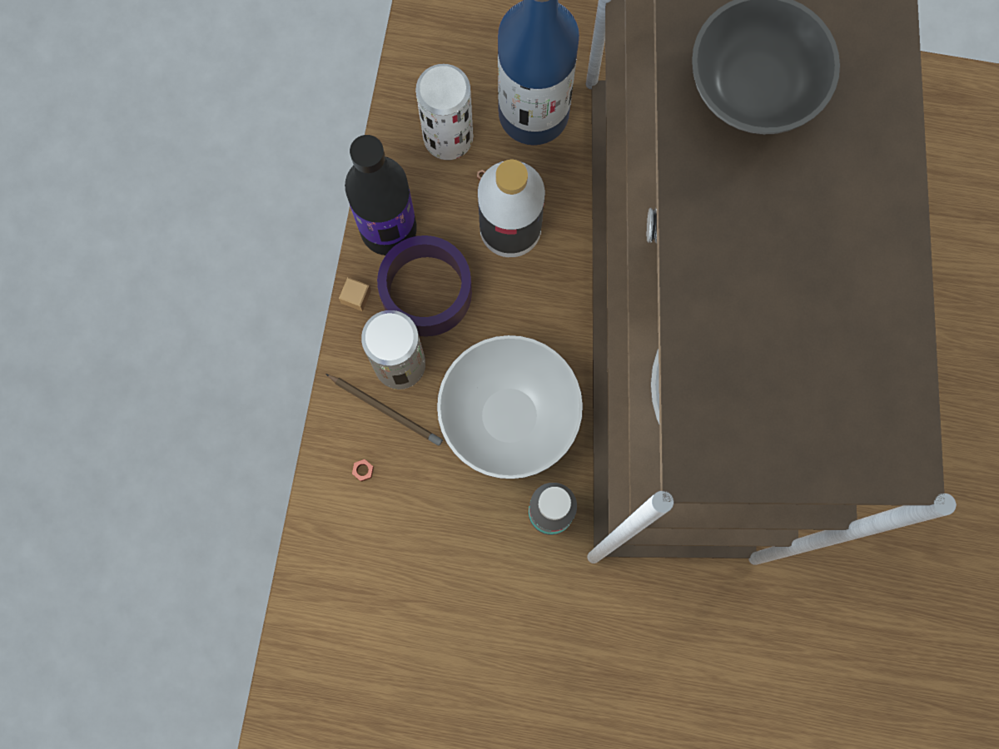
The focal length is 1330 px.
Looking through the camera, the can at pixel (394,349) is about 1.2 meters away.
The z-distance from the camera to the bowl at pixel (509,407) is 1.4 meters.
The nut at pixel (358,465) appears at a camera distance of 1.3 meters.
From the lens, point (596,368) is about 1.4 meters away.
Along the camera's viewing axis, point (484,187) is 1.3 meters out.
